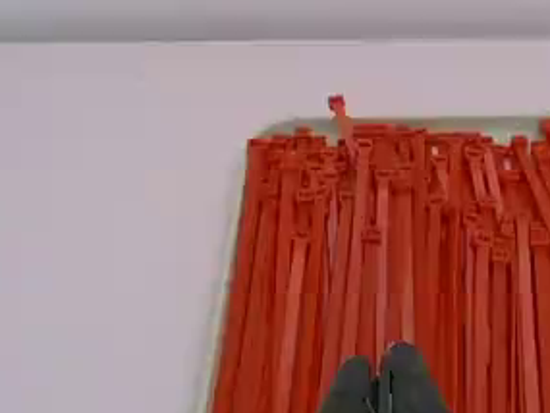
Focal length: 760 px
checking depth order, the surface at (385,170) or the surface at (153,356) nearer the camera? surface at (153,356)
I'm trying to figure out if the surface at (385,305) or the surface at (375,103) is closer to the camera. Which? surface at (385,305)
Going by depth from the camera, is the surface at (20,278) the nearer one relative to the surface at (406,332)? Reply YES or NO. NO
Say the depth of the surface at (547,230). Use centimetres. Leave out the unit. 36.0
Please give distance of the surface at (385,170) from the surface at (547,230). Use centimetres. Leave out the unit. 9.0
